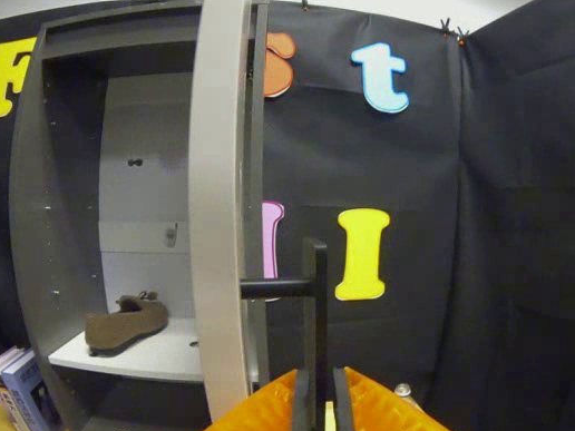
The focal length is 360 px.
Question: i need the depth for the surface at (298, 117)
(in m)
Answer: 1.023

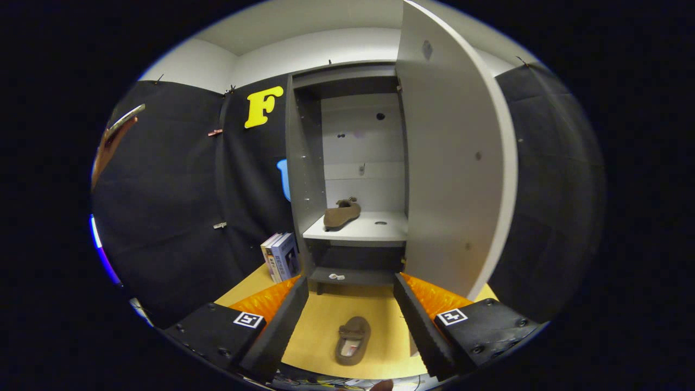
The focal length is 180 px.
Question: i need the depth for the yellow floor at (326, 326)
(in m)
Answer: 0.452

